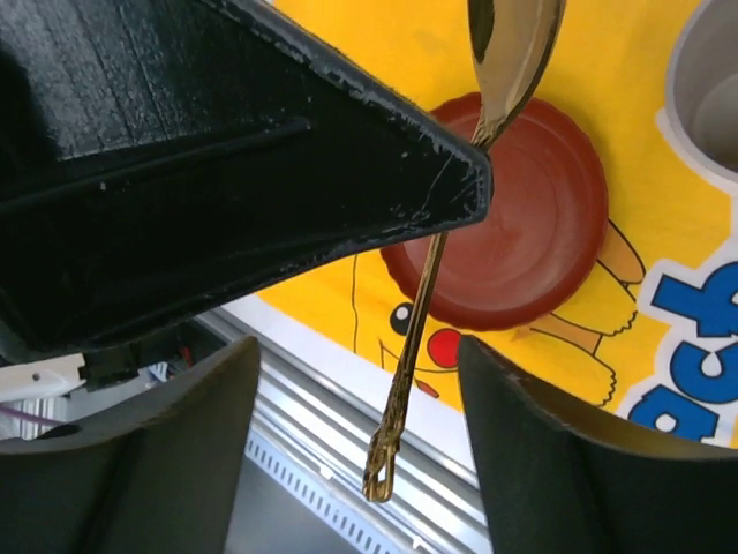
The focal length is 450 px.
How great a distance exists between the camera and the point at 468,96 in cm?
32.6

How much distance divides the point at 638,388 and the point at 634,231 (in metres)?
0.11

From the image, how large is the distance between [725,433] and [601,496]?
0.30 m

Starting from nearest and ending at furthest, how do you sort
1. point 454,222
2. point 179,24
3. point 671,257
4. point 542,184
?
point 179,24
point 454,222
point 671,257
point 542,184

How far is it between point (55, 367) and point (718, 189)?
546 mm

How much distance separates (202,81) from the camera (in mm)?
66

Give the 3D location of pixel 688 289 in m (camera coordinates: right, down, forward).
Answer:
(0.202, 0.005, 0.282)

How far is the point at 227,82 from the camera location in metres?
0.07

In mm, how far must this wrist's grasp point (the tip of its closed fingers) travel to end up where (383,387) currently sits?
287

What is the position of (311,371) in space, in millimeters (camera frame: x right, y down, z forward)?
(-59, 94, 473)

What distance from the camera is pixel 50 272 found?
2.70 inches

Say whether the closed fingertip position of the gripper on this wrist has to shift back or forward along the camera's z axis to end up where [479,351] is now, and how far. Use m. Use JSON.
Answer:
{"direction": "back", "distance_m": 0.023}

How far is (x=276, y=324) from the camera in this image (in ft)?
1.61

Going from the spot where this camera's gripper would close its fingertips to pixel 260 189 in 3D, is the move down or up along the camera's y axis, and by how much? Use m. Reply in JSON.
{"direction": "up", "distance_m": 0.035}

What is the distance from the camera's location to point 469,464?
387 millimetres

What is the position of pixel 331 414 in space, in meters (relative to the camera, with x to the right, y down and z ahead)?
(-0.038, 0.138, 0.466)

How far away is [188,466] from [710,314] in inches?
12.37

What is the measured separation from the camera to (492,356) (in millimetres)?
122

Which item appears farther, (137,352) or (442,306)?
(137,352)

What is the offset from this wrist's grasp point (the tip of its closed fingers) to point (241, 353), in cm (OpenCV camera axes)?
(-3.1, 0.0, -2.4)

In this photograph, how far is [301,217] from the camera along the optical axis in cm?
7.9

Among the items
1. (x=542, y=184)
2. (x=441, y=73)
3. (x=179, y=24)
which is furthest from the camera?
(x=441, y=73)

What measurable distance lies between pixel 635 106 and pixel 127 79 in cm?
31.1

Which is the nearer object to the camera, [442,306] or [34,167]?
[34,167]

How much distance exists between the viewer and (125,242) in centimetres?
7.4

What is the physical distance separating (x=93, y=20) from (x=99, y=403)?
2.625 feet

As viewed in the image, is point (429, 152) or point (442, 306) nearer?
point (429, 152)
